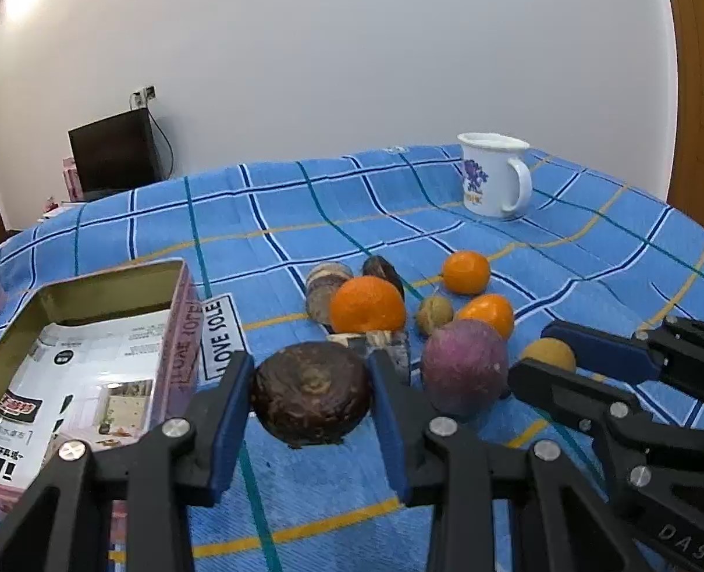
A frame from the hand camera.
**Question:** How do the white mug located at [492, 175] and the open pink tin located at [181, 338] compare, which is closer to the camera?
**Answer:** open pink tin

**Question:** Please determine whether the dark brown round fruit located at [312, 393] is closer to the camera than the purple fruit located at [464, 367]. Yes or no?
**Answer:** Yes

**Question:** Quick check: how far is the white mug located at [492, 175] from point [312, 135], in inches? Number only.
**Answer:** 45.0

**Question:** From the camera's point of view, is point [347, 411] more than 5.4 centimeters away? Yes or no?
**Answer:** Yes

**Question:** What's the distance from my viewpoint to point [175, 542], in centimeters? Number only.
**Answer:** 4.4

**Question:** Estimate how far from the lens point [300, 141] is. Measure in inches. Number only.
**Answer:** 55.1

